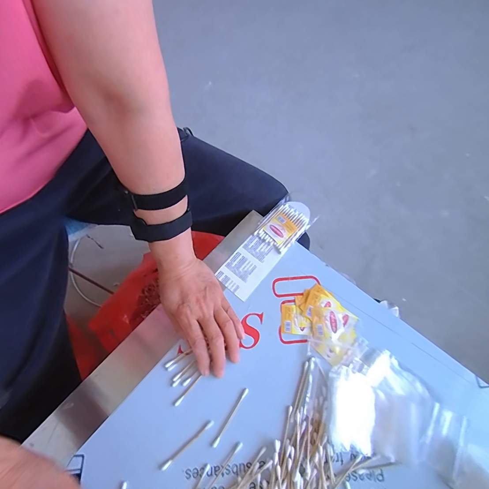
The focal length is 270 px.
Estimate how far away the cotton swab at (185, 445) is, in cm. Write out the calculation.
Edge pixels: (160, 470), (212, 420)
Real size ≈ 8.5 cm
Size in pixels = √((212 − 160)² + (470 − 420)²) = 72 px
Distance = focal length × real size / size in pixels = 270 × 8.5 / 72 = 31.9 cm
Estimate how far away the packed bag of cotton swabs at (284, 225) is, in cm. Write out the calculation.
Edge pixels: (305, 205), (269, 245)
Real size ≈ 8.7 cm
Size in pixels = √((305 − 269)² + (245 − 205)²) = 54 px
Distance = focal length × real size / size in pixels = 270 × 8.7 / 54 = 43.5 cm
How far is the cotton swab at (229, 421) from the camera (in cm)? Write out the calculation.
Edge pixels: (246, 388), (212, 447)
Real size ≈ 8.4 cm
Size in pixels = √((246 − 212)² + (447 − 388)²) = 68 px
Distance = focal length × real size / size in pixels = 270 × 8.4 / 68 = 33.4 cm
